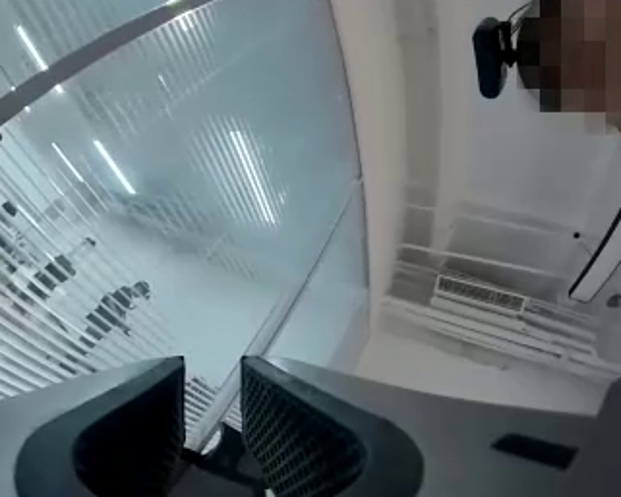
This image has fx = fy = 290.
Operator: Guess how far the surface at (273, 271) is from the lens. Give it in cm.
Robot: 91.5 cm
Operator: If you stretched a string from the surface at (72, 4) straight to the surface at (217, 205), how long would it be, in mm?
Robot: 469 mm
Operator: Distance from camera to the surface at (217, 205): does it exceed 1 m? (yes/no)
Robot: no
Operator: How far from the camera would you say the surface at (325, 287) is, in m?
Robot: 1.350 m
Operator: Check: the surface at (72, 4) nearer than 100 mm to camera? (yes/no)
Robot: no
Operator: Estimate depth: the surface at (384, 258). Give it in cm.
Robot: 239.3 cm
